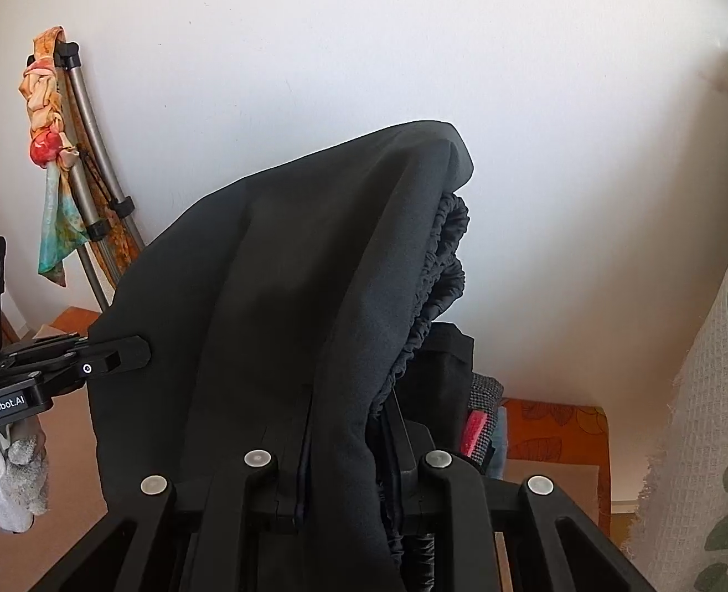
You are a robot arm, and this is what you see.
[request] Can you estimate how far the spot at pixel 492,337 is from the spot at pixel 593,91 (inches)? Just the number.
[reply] 9.6
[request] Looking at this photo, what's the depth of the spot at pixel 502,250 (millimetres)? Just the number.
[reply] 269
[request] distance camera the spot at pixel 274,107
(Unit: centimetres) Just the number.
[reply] 24.4
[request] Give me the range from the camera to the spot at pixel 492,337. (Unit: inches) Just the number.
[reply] 12.8
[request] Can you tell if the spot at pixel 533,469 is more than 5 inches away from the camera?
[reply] Yes
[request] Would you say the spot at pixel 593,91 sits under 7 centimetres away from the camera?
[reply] No
